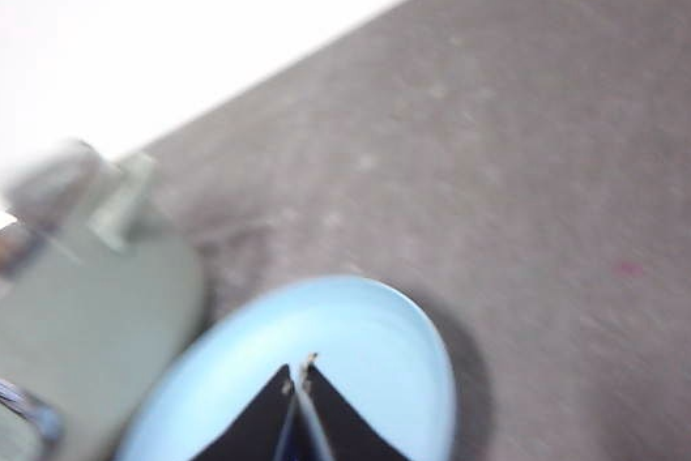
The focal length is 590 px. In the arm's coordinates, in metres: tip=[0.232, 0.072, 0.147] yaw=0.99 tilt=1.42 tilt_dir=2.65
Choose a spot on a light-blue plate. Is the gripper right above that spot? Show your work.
Light-blue plate: pixel (382, 351)
Where the gripper would land: below the picture
Offset right in the picture ≈ -0.014 m
Offset up in the picture ≈ 0.140 m
Picture right, in the arm's axes = (cos(yaw), sin(yaw)) = (cos(0.99), sin(0.99)) = (0.549, 0.836)
Picture up, in the arm's axes = (-sin(yaw), cos(yaw)) = (-0.836, 0.549)
Move = offset right · picture right + offset up · picture up = -0.014 · (0.549, 0.836) + 0.140 · (-0.836, 0.549) = (-0.125, 0.065) m
Goal = tip + move = (0.232, 0.072) + (-0.125, 0.065) = (0.107, 0.137) m
Length of the move = √((-0.125)² + 0.065²) = 0.141 m
Lined up (within 0.02 m)? 0.141 ≥ 0.02, so no
